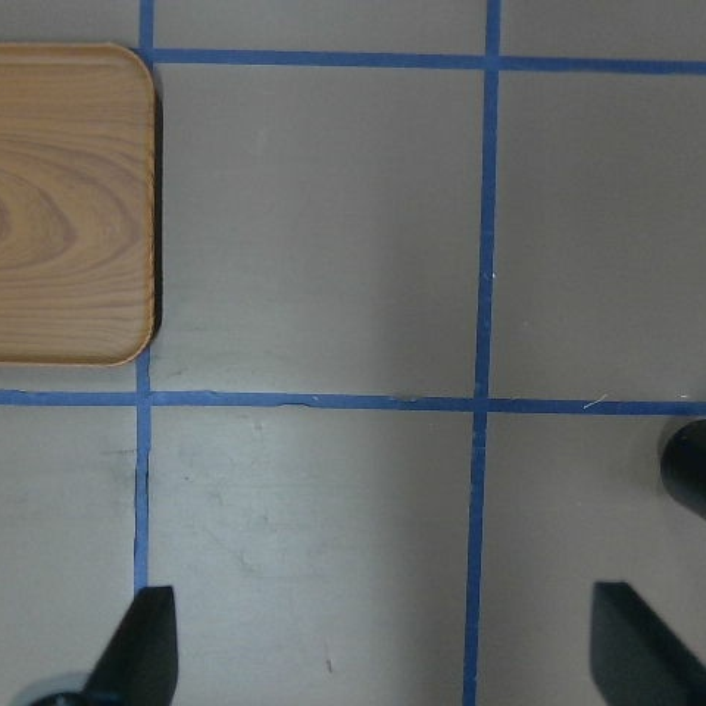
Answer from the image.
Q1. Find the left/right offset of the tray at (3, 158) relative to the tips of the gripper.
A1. Probably 23.8 centimeters left.

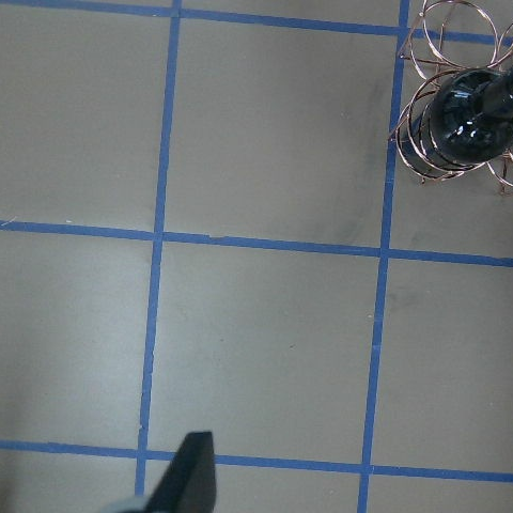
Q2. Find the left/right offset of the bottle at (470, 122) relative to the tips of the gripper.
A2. Probably 9.2 centimeters right.

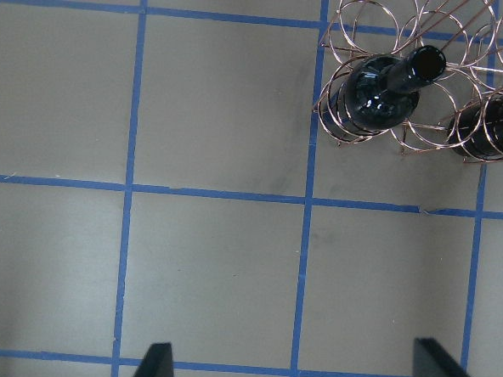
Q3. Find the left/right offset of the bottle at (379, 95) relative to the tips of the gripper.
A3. Probably 9.3 centimeters right.

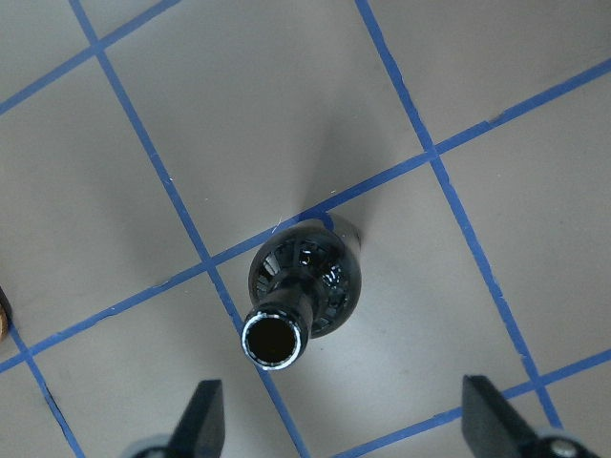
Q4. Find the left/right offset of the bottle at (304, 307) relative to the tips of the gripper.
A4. Probably 1.4 centimeters left.

